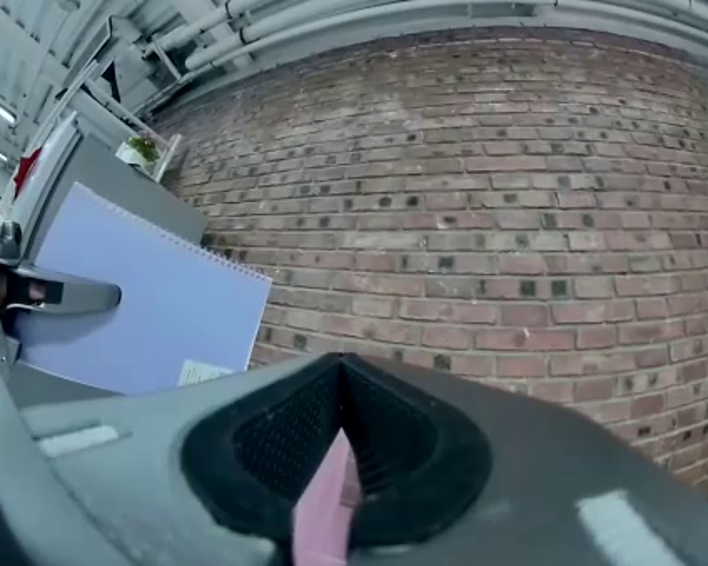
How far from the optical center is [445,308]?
60.1 centimetres

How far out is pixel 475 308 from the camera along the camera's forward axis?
1.905 ft

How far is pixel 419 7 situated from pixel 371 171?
85.1 centimetres

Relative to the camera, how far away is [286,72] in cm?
102.5

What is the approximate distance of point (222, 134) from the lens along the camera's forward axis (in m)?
1.035

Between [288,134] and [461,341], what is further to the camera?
[288,134]

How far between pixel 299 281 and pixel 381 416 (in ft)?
2.165

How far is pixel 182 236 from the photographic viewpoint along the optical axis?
0.723 meters

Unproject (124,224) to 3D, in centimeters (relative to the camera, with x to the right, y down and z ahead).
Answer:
(-23.0, -4.8, 19.2)

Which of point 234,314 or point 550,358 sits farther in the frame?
point 550,358

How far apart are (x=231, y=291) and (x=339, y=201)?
1.806 ft

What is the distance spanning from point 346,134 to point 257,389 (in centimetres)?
91.4

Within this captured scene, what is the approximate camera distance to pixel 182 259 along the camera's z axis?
0.769 feet

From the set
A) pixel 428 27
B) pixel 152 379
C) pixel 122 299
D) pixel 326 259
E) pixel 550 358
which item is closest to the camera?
pixel 122 299

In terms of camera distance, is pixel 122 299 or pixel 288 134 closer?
pixel 122 299

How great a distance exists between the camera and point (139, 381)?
219mm

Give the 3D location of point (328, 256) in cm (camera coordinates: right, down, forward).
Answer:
(-7.4, -7.5, 71.8)

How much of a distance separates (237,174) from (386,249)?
71.7 centimetres

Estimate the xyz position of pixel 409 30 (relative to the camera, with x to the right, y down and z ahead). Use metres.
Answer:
(0.307, -1.227, 0.855)

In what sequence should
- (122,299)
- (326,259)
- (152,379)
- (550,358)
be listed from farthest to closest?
(326,259), (550,358), (152,379), (122,299)

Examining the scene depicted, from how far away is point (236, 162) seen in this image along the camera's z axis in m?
0.940

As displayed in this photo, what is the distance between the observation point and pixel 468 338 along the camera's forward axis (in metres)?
0.573

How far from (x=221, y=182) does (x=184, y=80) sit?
1.025 metres
